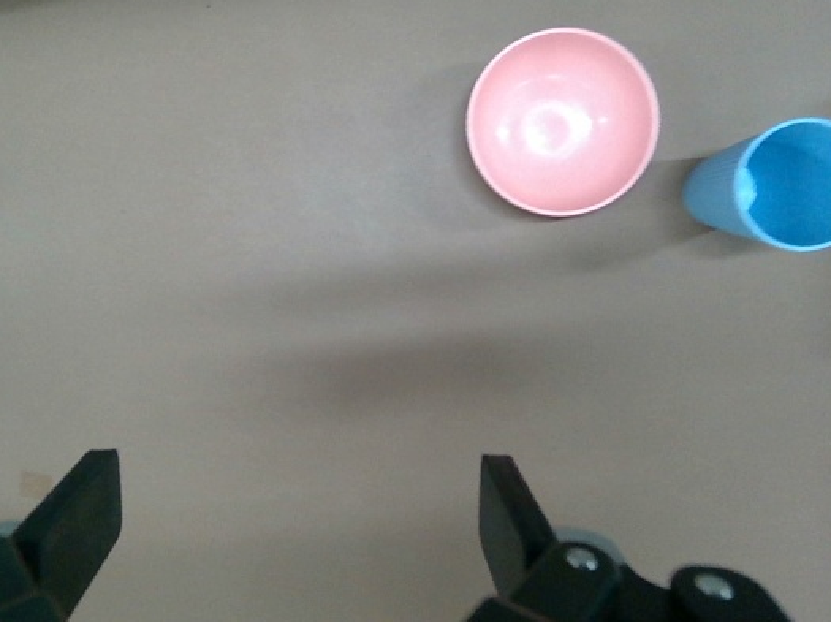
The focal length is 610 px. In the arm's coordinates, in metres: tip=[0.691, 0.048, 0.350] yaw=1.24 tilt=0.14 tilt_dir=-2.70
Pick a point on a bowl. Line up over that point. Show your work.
Bowl: at (561, 127)
Where the gripper would land: (371, 308)
Offset right in the picture ≈ 0.152 m
Offset up in the picture ≈ 0.144 m
Picture right, in the arm's axes = (cos(yaw), sin(yaw)) = (cos(1.24), sin(1.24)) = (0.325, 0.946)
Picture up, in the arm's axes = (-sin(yaw), cos(yaw)) = (-0.946, 0.325)
Move = offset right × picture right + offset up × picture up = 0.152 × (0.325, 0.946) + 0.144 × (-0.946, 0.325) = (-0.087, 0.191) m
Target = tip + move = (0.691, 0.048) + (-0.087, 0.191) = (0.604, 0.239) m
Length of the move = √((-0.087)² + 0.191²) = 0.210 m
Lined up to begin with (within 0.02 m)? 0.210 ≥ 0.02, so no
